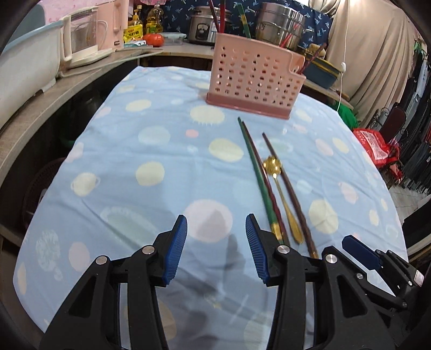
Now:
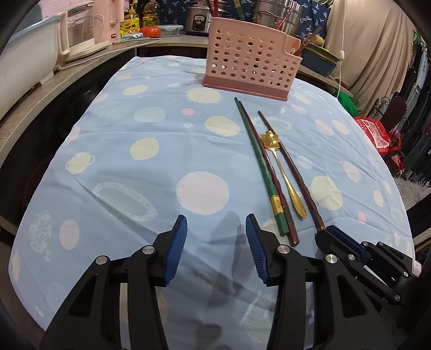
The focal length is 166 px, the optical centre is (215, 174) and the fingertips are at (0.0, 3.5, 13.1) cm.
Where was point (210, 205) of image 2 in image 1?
[213, 233]
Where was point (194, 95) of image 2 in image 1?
[198, 115]
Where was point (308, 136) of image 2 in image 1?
[308, 158]
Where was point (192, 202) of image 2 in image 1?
[196, 230]
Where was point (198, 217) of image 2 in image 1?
[202, 244]
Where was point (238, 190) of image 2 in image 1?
[240, 218]
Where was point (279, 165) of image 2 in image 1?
[280, 191]
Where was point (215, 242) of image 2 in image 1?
[218, 267]
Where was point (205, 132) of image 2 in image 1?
[208, 157]
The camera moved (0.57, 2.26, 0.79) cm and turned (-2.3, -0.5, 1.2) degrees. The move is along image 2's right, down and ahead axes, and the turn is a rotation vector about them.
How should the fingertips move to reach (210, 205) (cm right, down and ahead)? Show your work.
Same point in image 1: (213, 233)
Lens distortion: too large to triangulate
Depth ~ 14.6 cm
Right of the camera = (x - centre x) * depth / focal length = (210 - 215) * 14.6 / 166 = -0.4 cm
Down from the camera = (y - centre y) * depth / focal length = (205 - 174) * 14.6 / 166 = 2.7 cm
Offset = (right, down, depth) - fingertips = (-0.4, 2.7, 14.6) - (0.0, 3.5, 13.1) = (-0.4, -0.8, 1.5) cm
Between the fingers? no
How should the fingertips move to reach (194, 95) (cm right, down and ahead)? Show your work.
Same point in image 1: (198, 115)
Lens distortion: too large to triangulate
Depth ~ 26.4 cm
Right of the camera ~ -3.6 cm
Down from the camera ~ -13.7 cm
Offset = (right, down, depth) - fingertips = (-3.6, -13.7, 26.4) - (0.0, 3.5, 13.1) = (-3.6, -17.2, 13.3) cm
Between the fingers? no
